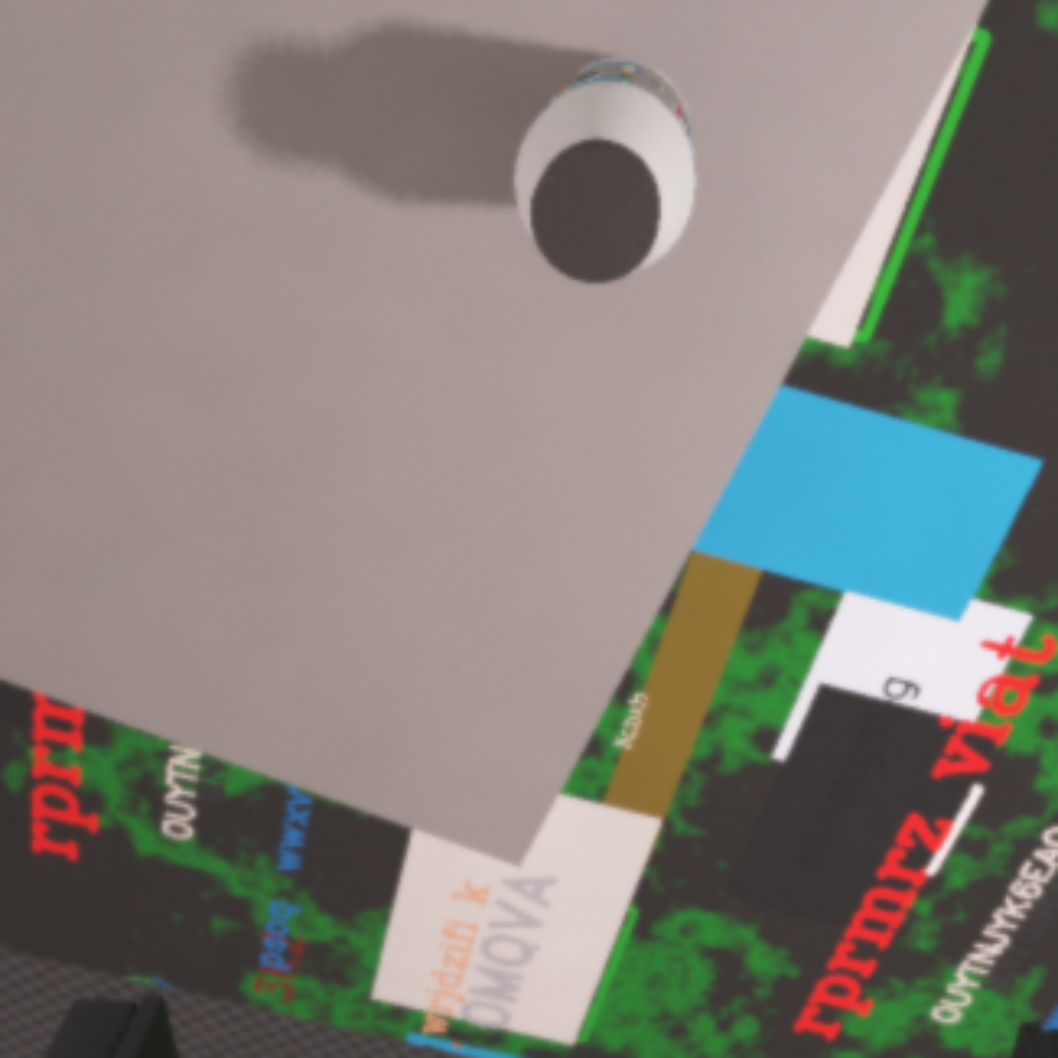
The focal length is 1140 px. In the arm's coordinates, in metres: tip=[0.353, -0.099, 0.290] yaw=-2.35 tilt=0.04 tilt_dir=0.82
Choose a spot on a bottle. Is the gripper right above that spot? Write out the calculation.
Bottle: pixel (607, 180)
Spot straight below the gripper: (647, 313)
Gap right in the image ≈ -0.010 m
Gap up in the image ≈ 0.066 m
Image right, in the arm's axes = (cos(yaw), sin(yaw)) = (cos(-2.35), sin(-2.35)) = (-0.703, -0.711)
Image up, in the arm's axes = (-sin(yaw), cos(yaw)) = (0.711, -0.703)
Move = gap right · image right + gap up · image up = -0.010 · (-0.703, -0.711) + 0.066 · (0.711, -0.703) = (0.054, -0.039) m
New position = tip + move = (0.353, -0.099) + (0.054, -0.039) = (0.407, -0.138) m
Distance to move = √(0.054² + (-0.039)²) = 0.067 m
Lined up (within 0.02 m)? 0.067 ≥ 0.02, so no
